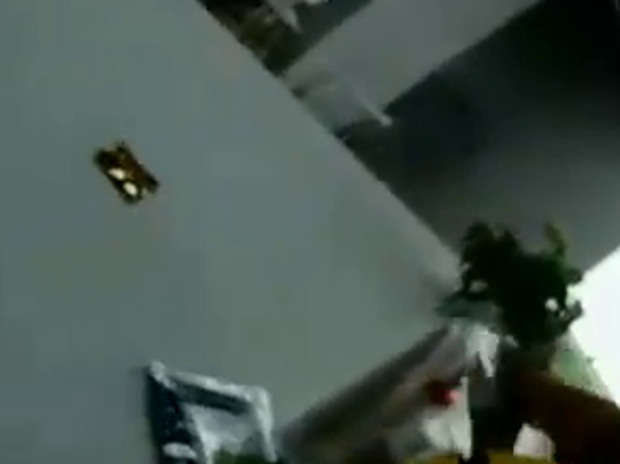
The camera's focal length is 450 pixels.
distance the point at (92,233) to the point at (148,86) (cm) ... 29.7
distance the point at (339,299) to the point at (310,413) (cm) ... 30.0
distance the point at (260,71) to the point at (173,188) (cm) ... 71.0
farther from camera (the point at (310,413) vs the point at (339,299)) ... point at (339,299)
